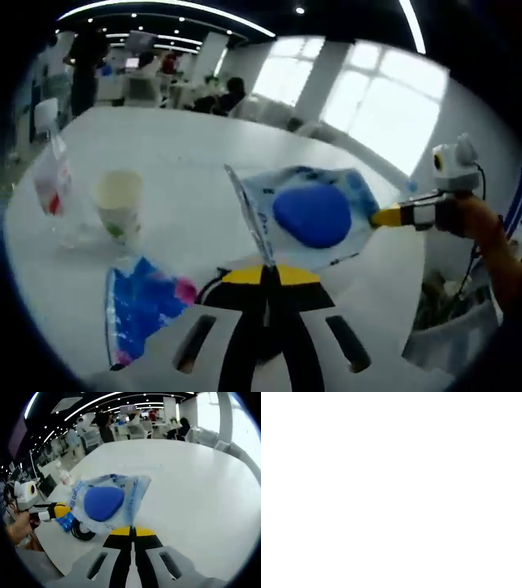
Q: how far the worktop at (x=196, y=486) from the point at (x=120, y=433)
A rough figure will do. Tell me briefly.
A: Straight line: 510 cm.
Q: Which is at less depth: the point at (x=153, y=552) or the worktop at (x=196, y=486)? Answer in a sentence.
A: The point at (x=153, y=552) is closest.
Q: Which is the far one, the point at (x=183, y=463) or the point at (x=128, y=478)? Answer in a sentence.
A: It would be the point at (x=183, y=463).
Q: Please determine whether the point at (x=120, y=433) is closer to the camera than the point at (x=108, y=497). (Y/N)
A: N.
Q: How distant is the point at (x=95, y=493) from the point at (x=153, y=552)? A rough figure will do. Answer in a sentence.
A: My estimate is 17 cm.
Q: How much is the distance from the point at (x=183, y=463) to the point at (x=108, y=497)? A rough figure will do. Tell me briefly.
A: Roughly 44 cm in a straight line.
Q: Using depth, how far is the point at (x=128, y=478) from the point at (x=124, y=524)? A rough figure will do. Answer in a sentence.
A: My estimate is 9 cm.
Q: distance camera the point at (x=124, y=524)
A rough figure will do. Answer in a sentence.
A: The point at (x=124, y=524) sits about 13 cm away.
